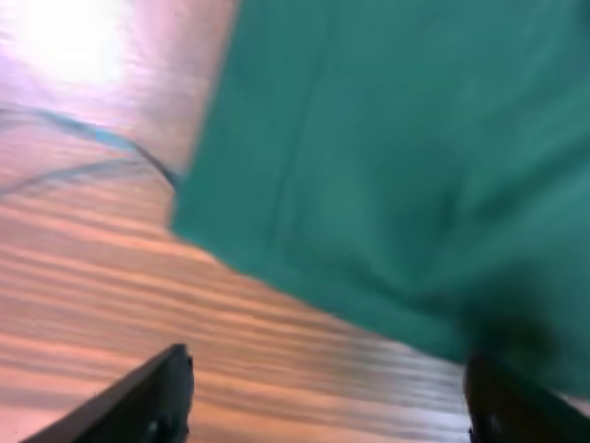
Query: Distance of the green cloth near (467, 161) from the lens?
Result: approx. 19.9 cm
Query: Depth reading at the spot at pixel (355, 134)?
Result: approx. 19.0 cm
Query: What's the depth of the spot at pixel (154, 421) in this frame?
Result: approx. 8.0 cm
